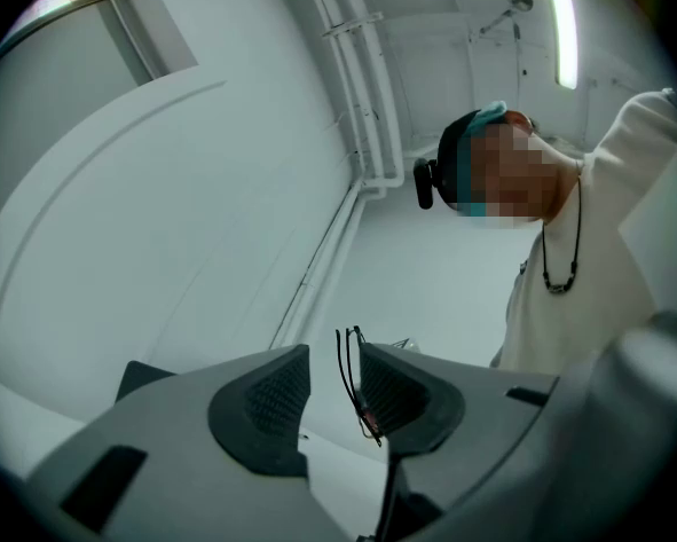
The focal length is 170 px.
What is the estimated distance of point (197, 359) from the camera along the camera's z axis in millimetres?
480

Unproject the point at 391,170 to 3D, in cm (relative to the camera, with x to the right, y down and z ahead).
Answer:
(52.5, -99.1, 151.1)

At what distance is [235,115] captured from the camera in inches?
18.74

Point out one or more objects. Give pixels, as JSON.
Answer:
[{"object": "glasses", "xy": [354, 381]}]

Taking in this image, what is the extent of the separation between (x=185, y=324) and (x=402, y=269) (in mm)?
1188

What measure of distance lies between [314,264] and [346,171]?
3.173 feet

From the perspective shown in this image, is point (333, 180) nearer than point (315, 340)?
No

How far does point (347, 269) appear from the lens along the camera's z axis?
4.092ft

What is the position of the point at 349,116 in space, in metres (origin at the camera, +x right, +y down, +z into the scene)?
(0.104, -1.297, 1.143)

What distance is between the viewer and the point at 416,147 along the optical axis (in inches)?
63.62

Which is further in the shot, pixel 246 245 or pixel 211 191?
pixel 246 245

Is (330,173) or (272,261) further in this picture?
(330,173)

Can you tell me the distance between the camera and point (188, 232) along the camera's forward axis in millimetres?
439

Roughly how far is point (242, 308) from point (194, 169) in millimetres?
556

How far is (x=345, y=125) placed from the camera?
1.237m

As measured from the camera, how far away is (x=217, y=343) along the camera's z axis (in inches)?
21.83

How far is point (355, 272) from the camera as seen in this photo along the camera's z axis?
48.08 inches

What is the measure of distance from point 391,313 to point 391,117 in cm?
149.1
